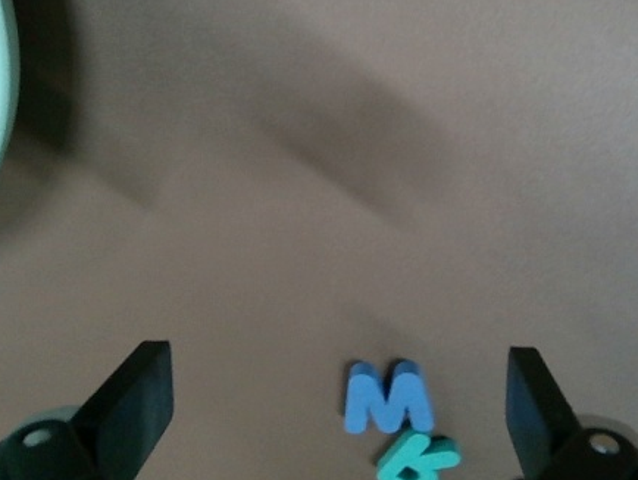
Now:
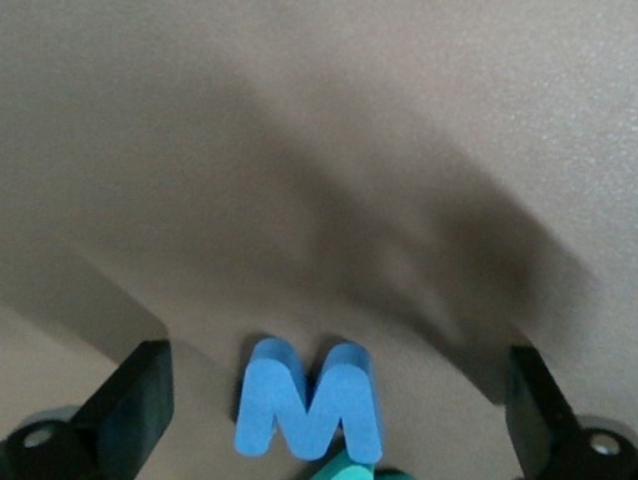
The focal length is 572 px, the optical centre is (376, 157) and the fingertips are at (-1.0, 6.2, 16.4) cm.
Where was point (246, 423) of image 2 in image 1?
[350, 415]
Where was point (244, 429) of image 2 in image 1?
[350, 419]
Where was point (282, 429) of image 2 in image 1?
[373, 415]
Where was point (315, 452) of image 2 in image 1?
[394, 428]
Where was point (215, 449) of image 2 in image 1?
[332, 433]
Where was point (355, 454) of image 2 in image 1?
[417, 426]
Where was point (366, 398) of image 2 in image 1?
[420, 392]
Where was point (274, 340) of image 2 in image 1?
[362, 363]
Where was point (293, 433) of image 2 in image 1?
[379, 417]
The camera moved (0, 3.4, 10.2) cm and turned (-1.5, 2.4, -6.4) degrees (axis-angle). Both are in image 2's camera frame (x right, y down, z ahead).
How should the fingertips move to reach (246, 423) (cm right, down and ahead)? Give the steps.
Match in image 1: (350, 415)
Lens distortion: small
Corrected for the turn = (350, 415) rotated by (1.5, -2.4, 6.4) degrees = (299, 392)
Shift in x = 299 - 246 = 53 px
Pixels from centre = 299 - 376 = -77 px
Depth = (focal length * move right - pixels from centre * move ahead) / shift = (572 * 0 - (-77) * 10.2) / 53 = (0 - (-785.4)) / 53 = 785.4 / 53 = 14.8 cm
Right of the camera = (x - centre x) * depth / focal length = (246 - 376) * 14.8 / 572 = -3.4 cm
Down from the camera = (y - centre y) * depth / focal length = (423 - 157) * 14.8 / 572 = 6.9 cm
From the fingertips = (right, down, depth) - fingertips = (-3.4, 6.9, 14.8) - (-1.0, 6.2, 16.4) = (-2.4, 0.7, -1.6) cm
Between the fingers? maybe
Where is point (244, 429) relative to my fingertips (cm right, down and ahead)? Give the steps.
Match in image 1: (350, 419)
Lens distortion: small
Corrected for the turn = (350, 419) rotated by (1.5, -2.4, 6.4) degrees = (298, 396)
Shift in x = 298 - 244 = 54 px
Pixels from centre = 298 - 376 = -78 px
Depth = (focal length * move right - pixels from centre * move ahead) / shift = (572 * 0 - (-78) * 10.2) / 54 = (0 - (-795.6)) / 54 = 795.6 / 54 = 14.7 cm
Right of the camera = (x - centre x) * depth / focal length = (244 - 376) * 14.7 / 572 = -3.4 cm
Down from the camera = (y - centre y) * depth / focal length = (429 - 157) * 14.7 / 572 = 7.0 cm
From the fingertips = (right, down, depth) - fingertips = (-3.4, 7.0, 14.7) - (-1.0, 6.2, 16.4) = (-2.4, 0.8, -1.7) cm
Between the fingers? maybe
